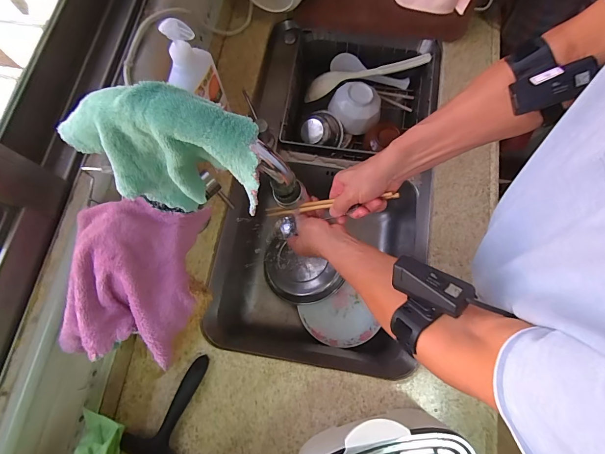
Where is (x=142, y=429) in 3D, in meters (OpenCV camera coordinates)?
(-0.252, 0.318, 0.512)

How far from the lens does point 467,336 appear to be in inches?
11.31

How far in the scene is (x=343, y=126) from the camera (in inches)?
29.88

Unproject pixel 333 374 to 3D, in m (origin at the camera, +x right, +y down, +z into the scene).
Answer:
(0.050, 0.237, 0.522)

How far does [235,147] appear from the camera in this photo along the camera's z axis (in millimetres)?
243

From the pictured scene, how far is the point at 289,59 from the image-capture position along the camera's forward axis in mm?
743

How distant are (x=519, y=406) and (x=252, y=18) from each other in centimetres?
79.4

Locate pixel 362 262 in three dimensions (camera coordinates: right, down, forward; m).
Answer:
(0.077, 0.046, 0.418)

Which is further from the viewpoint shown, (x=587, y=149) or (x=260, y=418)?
(x=260, y=418)

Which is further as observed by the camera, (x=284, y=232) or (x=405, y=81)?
(x=405, y=81)

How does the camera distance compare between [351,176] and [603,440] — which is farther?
[351,176]

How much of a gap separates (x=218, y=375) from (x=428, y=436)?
0.315m

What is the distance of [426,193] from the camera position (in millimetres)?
627

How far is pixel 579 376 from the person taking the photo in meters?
0.180

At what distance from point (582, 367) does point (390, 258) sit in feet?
0.769

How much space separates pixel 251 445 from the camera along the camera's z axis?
498mm

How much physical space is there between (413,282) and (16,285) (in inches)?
17.84

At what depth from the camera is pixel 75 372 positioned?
0.446 meters

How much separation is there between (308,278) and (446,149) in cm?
40.2

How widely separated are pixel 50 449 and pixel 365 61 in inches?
35.11

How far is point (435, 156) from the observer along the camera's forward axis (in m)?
0.425

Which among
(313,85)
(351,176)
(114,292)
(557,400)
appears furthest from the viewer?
(313,85)

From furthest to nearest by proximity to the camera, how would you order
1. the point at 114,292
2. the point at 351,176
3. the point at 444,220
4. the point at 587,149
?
the point at 444,220
the point at 351,176
the point at 114,292
the point at 587,149
